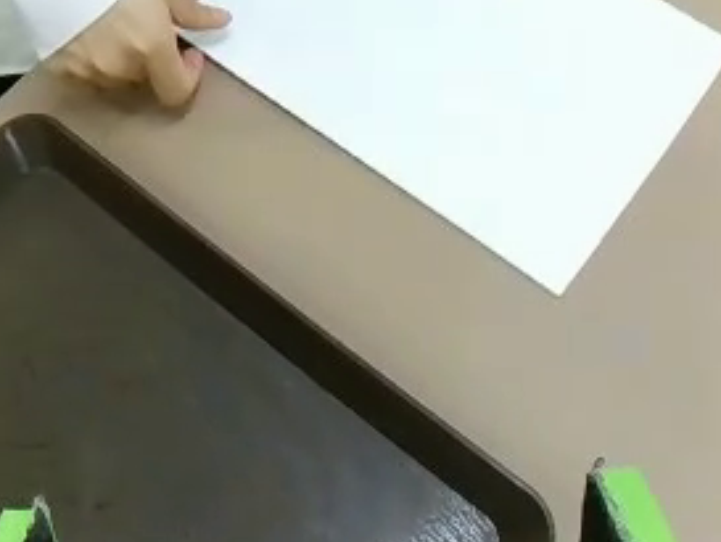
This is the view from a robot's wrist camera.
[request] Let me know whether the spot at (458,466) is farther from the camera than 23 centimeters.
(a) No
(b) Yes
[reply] b
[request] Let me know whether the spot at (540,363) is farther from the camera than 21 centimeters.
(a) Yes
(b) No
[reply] a
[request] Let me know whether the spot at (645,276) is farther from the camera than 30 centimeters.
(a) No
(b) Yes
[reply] b
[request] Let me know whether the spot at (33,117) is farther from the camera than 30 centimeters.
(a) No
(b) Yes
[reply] b
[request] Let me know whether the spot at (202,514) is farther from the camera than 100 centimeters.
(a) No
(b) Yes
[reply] a
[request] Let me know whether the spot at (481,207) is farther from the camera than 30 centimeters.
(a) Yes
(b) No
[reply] a
